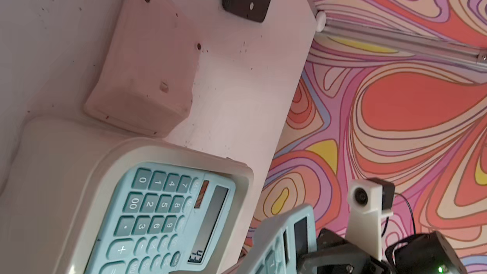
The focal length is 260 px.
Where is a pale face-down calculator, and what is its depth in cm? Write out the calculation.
Position in the image: (147, 59)
Edges: (109, 44), (195, 75)
Size in the image = √((195 − 109)² + (75 − 44)²) = 91 px
True size ≈ 10.8 cm
Distance = focal length × true size / size in the image = 260 × 10.8 / 91 = 30.9 cm
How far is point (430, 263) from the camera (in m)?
0.319
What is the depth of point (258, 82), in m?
0.560
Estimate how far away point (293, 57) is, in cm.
66.1
